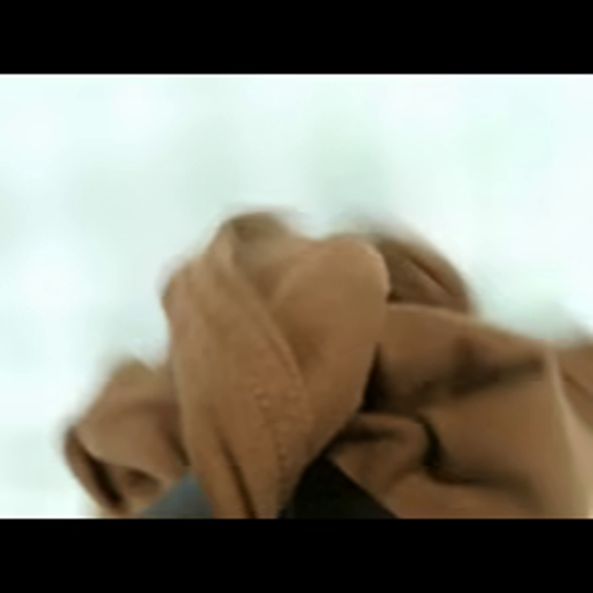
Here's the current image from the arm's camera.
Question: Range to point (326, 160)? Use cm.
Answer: 32.7 cm.

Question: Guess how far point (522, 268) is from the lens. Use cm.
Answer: 30.6 cm.

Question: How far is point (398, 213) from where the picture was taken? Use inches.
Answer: 12.6 in.

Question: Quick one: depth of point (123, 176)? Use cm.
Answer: 37.0 cm.

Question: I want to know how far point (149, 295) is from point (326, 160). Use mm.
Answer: 137 mm.

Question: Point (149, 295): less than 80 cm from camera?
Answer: Yes.

